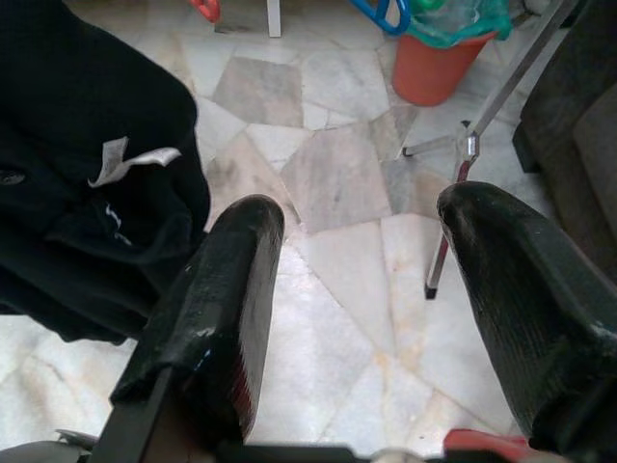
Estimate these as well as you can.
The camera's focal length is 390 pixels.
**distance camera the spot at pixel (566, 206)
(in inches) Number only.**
35.8

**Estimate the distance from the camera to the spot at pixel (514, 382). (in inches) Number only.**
2.7

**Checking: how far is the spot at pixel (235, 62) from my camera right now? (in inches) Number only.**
48.5

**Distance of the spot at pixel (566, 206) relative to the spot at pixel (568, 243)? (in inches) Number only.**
39.8

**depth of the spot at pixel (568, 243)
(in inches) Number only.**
2.6

